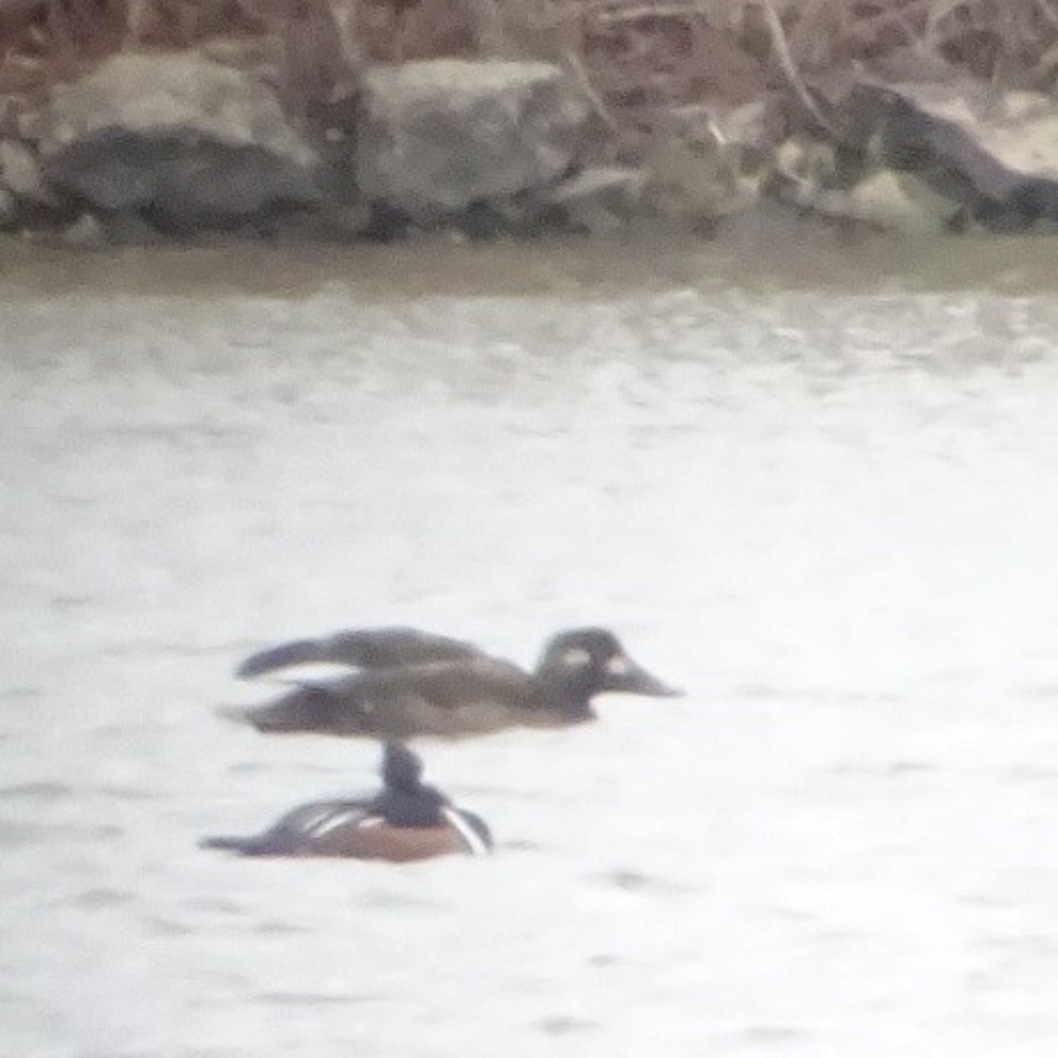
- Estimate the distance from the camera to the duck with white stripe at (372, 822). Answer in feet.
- It's roughly 13.0 ft from the lens.
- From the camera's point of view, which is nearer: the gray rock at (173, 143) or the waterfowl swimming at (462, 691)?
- Closer: the waterfowl swimming
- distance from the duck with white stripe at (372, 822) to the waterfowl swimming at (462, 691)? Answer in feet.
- I get 0.7 ft.
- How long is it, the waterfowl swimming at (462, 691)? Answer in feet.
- Best guess, 1.7 ft.
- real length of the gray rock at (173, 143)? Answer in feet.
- My estimate is 1.3 ft.
